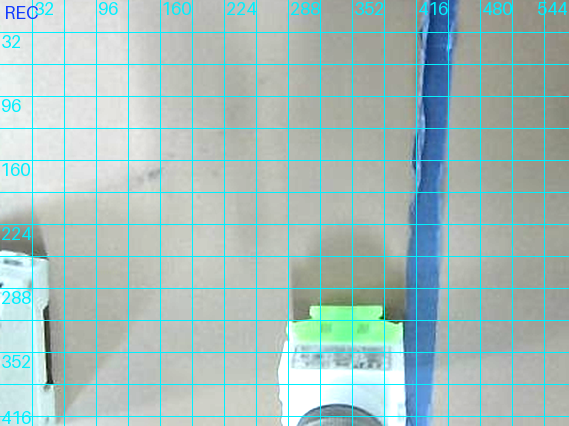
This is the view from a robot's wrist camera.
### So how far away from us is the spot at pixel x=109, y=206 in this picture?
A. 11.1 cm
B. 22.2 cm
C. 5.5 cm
B.

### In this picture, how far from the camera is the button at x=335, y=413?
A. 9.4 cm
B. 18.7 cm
B.

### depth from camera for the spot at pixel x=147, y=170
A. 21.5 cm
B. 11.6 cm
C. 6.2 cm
A.

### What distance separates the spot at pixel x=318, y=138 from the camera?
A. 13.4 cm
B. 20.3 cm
B.

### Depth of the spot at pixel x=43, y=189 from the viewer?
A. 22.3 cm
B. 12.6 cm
A.

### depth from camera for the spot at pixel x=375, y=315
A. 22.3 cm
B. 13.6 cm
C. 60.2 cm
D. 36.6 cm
A.

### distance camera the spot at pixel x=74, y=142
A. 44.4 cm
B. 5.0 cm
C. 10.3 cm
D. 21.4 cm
D.

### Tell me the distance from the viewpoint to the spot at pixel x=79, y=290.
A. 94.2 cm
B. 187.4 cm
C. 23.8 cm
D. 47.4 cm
C.

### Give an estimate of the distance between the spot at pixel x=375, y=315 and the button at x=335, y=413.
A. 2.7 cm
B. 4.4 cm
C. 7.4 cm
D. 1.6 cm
B.

